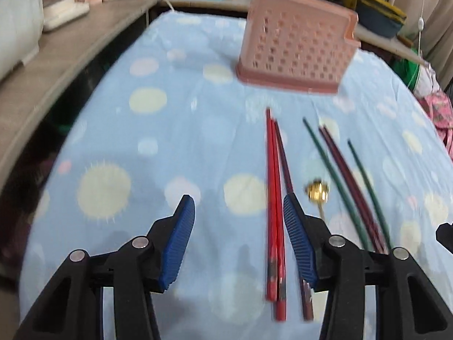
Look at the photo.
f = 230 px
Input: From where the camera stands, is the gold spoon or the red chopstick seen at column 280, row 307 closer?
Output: the red chopstick
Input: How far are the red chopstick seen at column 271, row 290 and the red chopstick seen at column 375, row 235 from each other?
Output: approximately 133 millimeters
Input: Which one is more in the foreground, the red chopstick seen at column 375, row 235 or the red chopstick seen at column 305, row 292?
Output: the red chopstick seen at column 305, row 292
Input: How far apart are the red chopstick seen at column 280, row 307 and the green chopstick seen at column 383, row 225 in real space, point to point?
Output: approximately 156 millimeters
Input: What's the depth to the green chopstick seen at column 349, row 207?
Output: approximately 222 millimeters
